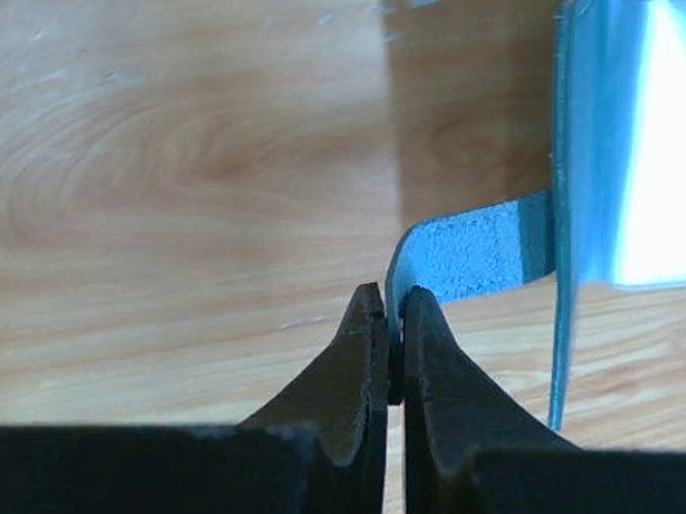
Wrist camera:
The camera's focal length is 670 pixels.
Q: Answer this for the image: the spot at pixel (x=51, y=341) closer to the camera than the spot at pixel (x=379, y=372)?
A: Nope.
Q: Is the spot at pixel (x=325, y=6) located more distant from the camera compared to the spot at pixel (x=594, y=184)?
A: Nope.
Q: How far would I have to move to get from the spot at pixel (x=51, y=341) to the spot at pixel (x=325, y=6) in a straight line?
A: 0.120 metres.
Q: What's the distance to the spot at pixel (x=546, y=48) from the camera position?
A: 0.186 metres.
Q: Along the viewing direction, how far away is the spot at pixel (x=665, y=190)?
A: 0.197 metres.
